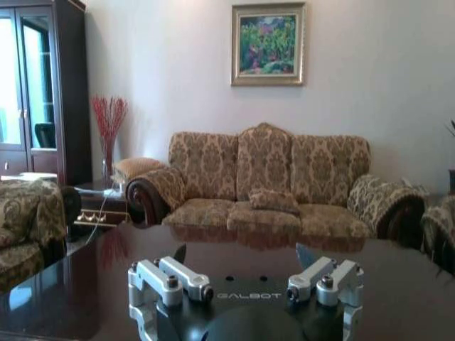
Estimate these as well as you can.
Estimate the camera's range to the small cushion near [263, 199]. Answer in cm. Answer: 193 centimetres
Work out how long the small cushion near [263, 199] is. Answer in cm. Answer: 40 centimetres
